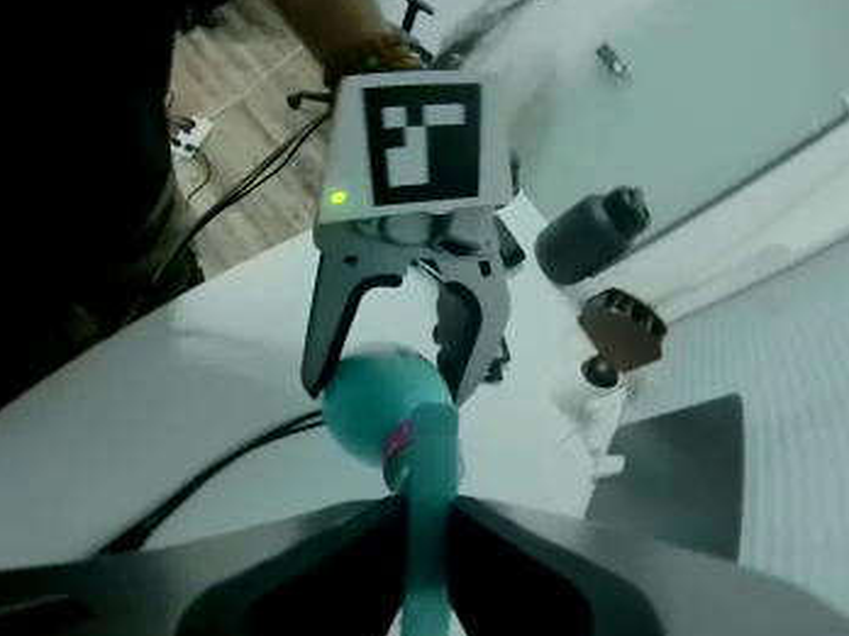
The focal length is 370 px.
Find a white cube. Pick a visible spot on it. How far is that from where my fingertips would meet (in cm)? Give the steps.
Where the fingertips would meet: pixel (403, 491), depth ≈ 10.7 cm
White cube: pixel (425, 149), depth ≈ 16.2 cm
Ahead = object depth - fingertip depth = 16.2 - 10.7 = 5.5 cm
Right of the fingertips ≈ 0.7 cm
Down from the fingertips ≈ -13.1 cm
Total distance = √(ahead² + right² + down²) = √(5.5² + 0.7² + (-13.1)²) = 14.2 cm
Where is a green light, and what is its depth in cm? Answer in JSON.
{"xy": [340, 198], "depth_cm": 16.6}
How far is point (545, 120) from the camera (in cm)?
170.9
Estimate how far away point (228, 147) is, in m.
1.66
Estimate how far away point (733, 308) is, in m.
0.69
